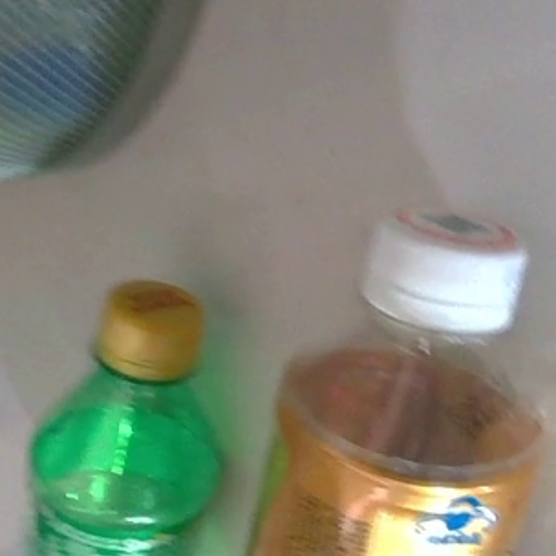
Claim one: the yellow-capped green bottle near [127, 465] is bigger than the ribbed white cap near [443, 269]. Claim two: the ribbed white cap near [443, 269] is bigger than the yellow-capped green bottle near [127, 465]. Which claim is false, claim two or claim one? Return JSON.
=> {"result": "claim two"}
Suppose the right arm holds the yellow-capped green bottle near [127, 465] and the left arm holds the ribbed white cap near [443, 269], each across its width. Which arm has its fingers closer together, left arm or right arm? Return JSON.
=> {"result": "left arm"}
To make the yellow-capped green bottle near [127, 465] as far from the camera as the ribbed white cap near [443, 269], which way would the yellow-capped green bottle near [127, 465] need to move, toward the camera or away from the camera? Return JSON.
=> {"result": "toward the camera"}
If a robot asked for the leftmost of the ribbed white cap near [443, 269] and the yellow-capped green bottle near [127, 465] picked the ribbed white cap near [443, 269], did it make a mistake? Return JSON.
=> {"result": "yes"}
At a constant speed, which of the yellow-capped green bottle near [127, 465] or the ribbed white cap near [443, 269] would the camera reach sooner if heading straight for it? Return JSON.
=> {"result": "the ribbed white cap"}
If a cloth were dragged sideways across the view toward the right, which would be the final one it met, the ribbed white cap near [443, 269] or the yellow-capped green bottle near [127, 465]? Return JSON.
=> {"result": "the ribbed white cap"}
